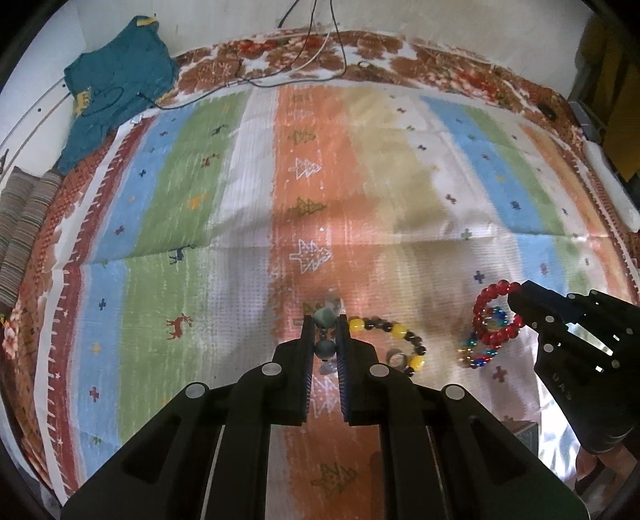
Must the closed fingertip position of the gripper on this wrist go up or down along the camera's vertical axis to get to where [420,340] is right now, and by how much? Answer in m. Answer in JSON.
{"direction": "down", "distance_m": 0.039}

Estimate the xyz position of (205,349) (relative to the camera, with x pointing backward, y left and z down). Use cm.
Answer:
(-20.2, 11.2, 8.0)

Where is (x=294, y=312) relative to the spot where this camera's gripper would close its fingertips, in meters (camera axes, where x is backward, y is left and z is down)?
(-0.094, 0.028, 0.010)

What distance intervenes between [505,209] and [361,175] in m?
0.233

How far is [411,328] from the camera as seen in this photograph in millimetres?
224

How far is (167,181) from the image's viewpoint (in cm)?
29.8

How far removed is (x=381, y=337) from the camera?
21.9 cm

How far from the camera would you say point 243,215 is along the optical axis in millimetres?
270

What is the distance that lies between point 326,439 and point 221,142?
415mm

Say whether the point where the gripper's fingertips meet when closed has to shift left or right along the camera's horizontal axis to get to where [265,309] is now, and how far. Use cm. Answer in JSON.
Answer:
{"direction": "left", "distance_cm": 5.5}

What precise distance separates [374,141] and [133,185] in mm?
399

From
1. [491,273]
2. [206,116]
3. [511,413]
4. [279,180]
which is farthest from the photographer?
[206,116]

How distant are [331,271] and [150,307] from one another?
202mm

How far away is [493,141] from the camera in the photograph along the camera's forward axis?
0.388 metres

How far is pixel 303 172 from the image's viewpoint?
1.001ft

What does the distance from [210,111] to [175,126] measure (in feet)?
0.250

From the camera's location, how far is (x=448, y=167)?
0.326 meters

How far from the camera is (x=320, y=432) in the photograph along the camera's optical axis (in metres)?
0.173

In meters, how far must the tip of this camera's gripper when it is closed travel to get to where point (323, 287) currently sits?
0.108

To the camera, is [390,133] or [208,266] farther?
[390,133]

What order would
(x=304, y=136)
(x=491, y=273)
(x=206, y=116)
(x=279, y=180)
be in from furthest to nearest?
(x=206, y=116), (x=304, y=136), (x=279, y=180), (x=491, y=273)

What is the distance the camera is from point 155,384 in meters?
0.180

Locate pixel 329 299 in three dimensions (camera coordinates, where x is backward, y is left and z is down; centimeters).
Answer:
(-23.3, -0.4, 3.4)

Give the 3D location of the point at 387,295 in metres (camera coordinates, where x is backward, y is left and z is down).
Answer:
(-0.238, -0.063, 0.031)

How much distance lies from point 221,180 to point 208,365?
0.231 metres

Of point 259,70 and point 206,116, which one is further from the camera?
point 259,70

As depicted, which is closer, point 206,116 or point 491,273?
point 491,273
